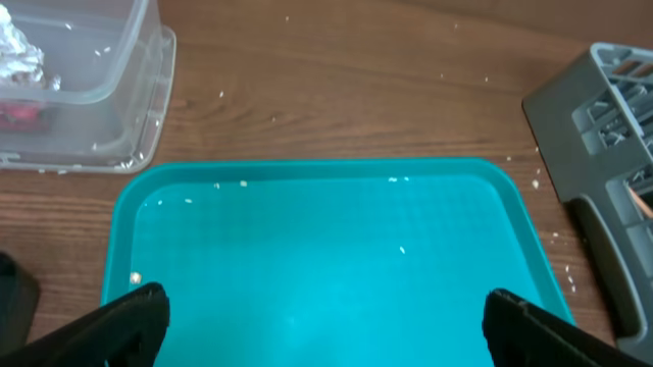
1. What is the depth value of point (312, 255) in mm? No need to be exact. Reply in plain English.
About 307 millimeters.
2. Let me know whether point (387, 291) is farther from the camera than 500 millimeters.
No.
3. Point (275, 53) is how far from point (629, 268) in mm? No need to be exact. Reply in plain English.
Roughly 455 millimeters in a straight line.
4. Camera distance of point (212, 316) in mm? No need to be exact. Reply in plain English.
It's about 266 millimeters away.
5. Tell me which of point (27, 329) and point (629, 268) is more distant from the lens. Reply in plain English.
Point (629, 268) is deeper.
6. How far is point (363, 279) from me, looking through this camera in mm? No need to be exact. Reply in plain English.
307 millimeters, roughly.
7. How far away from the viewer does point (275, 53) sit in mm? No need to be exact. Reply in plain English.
Its depth is about 412 millimeters.
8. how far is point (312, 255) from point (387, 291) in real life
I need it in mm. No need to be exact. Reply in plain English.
approx 77 millimeters
